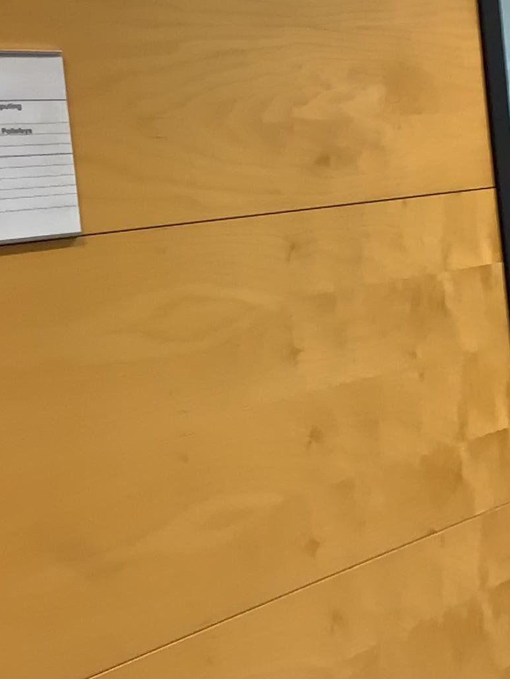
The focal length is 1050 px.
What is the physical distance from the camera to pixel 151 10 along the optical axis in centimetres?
126

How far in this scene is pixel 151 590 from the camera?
4.22 feet

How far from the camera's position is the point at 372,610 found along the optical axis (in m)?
1.53

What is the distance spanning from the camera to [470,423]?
1.68 metres

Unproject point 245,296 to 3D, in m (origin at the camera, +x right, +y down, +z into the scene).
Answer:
(-0.01, -0.06, 1.37)

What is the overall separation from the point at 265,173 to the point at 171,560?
20.1 inches

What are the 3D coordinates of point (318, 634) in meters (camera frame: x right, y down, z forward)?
(0.08, 0.40, 1.46)

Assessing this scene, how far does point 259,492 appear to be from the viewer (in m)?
1.39

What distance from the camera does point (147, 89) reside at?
125cm

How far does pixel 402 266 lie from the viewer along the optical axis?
1.56 metres

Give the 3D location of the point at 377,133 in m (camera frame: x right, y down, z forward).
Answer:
(0.18, -0.30, 1.52)

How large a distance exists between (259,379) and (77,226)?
0.34m

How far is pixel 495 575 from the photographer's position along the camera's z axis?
1722 mm

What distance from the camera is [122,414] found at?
1.25 meters
